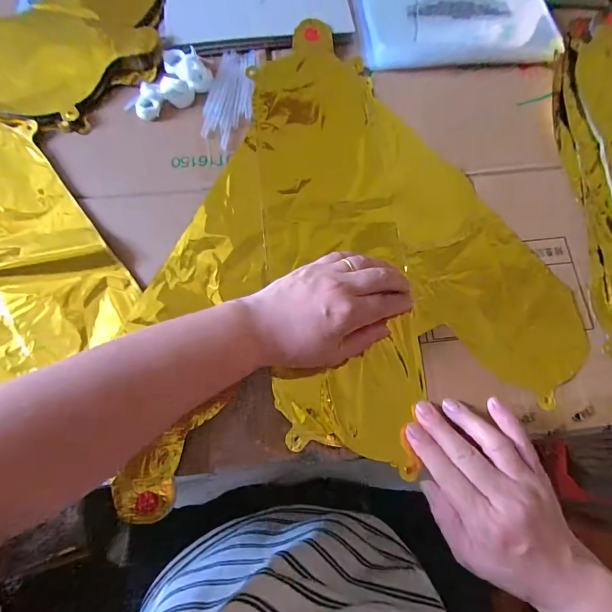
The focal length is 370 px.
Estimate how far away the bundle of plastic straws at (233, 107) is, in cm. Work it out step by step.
Opposite edges: (254, 51), (222, 149)
Physical size ~ 10.8 cm
Size in the image = sqrt((254 - 222)**2 + (149 - 51)**2) = 103 px
Distance = focal length * physical size / size in the image = 370 * 10.8 / 103 = 38.8 cm
